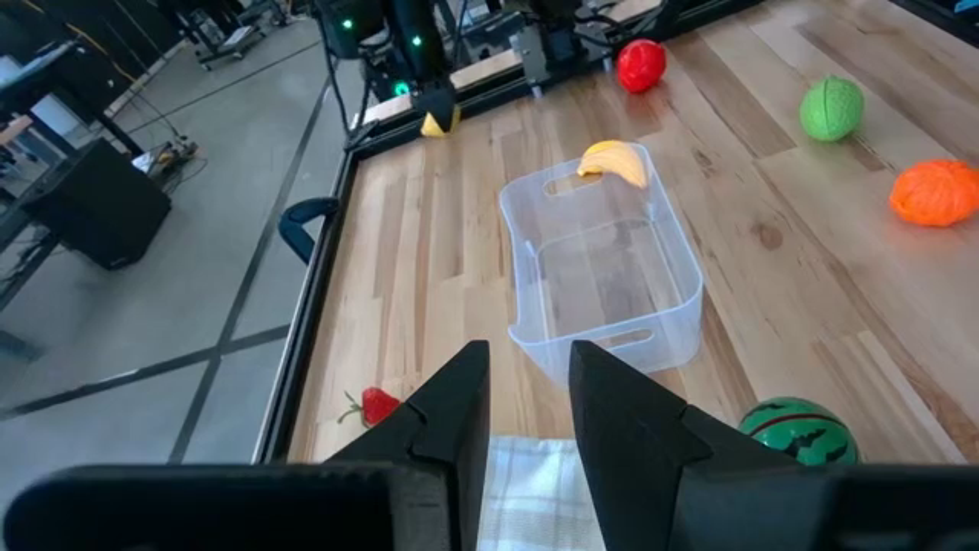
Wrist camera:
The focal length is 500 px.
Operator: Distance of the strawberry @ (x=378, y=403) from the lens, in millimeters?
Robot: About 458 mm
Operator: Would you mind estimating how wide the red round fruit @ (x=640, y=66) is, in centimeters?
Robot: About 5.8 cm
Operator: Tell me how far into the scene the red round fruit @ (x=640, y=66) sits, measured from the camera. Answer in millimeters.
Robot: About 619 mm
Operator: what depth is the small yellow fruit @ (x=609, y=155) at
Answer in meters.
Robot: About 0.538 m
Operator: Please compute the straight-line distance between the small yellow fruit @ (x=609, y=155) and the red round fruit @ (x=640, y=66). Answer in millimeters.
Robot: About 167 mm
